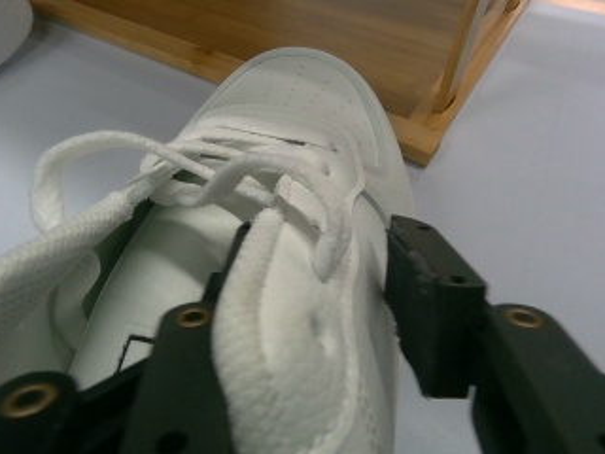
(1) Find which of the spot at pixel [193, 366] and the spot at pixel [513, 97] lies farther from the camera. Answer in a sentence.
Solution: From the camera's viewpoint, the farther of the spot at pixel [193, 366] and the spot at pixel [513, 97] is the spot at pixel [513, 97].
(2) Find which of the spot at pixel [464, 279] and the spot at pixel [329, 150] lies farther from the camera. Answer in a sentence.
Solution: From the camera's viewpoint, the farther of the spot at pixel [464, 279] and the spot at pixel [329, 150] is the spot at pixel [329, 150].
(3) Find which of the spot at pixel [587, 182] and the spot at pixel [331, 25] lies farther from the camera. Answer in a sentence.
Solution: From the camera's viewpoint, the farther of the spot at pixel [587, 182] and the spot at pixel [331, 25] is the spot at pixel [331, 25].
